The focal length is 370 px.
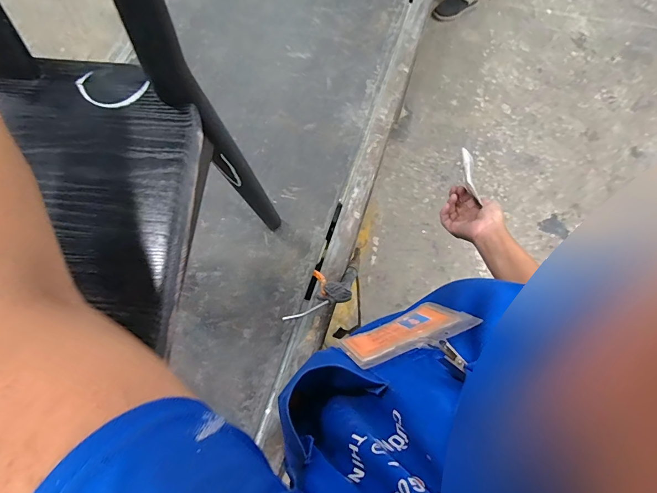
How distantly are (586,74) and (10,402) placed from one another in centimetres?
229.5

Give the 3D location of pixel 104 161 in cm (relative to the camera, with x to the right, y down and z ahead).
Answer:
(-18.8, -7.2, 30.7)

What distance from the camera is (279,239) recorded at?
2.434 feet

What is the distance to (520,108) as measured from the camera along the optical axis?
5.639ft

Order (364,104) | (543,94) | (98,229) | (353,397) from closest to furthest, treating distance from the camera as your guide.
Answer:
(353,397)
(98,229)
(364,104)
(543,94)

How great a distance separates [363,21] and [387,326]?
86.5 cm

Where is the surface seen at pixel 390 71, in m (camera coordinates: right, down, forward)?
(0.149, -0.419, 0.876)

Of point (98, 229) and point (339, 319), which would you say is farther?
point (339, 319)

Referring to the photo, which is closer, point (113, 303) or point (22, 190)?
point (22, 190)

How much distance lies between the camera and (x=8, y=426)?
0.126 meters

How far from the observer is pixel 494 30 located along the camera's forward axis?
187.1cm

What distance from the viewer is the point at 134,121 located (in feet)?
1.061

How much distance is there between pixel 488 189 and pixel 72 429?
169.2 centimetres

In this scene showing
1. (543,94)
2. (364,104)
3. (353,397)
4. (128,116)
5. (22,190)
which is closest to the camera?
(22,190)

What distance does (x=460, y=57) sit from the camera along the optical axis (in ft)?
5.906

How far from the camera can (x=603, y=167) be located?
63.83 inches

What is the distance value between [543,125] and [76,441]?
200.4 cm

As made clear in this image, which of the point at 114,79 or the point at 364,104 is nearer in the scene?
the point at 114,79

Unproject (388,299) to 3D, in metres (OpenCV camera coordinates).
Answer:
(0.237, 0.211, 1.444)

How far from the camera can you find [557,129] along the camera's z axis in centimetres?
168.4

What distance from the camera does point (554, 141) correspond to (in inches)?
65.43

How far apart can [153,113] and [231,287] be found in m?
0.428

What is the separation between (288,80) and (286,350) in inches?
24.54
